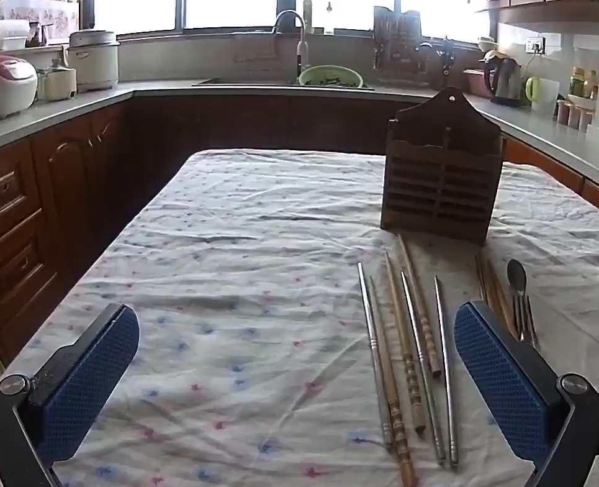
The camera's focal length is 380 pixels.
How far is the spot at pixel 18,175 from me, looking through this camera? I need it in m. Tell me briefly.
0.86 m.
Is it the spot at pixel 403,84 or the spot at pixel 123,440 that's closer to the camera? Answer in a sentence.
That's the spot at pixel 123,440.
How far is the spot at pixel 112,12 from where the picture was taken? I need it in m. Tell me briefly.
1.93 m or so.
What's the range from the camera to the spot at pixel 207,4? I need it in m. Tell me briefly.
About 1.95 m.
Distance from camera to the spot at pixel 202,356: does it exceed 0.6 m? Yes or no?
no
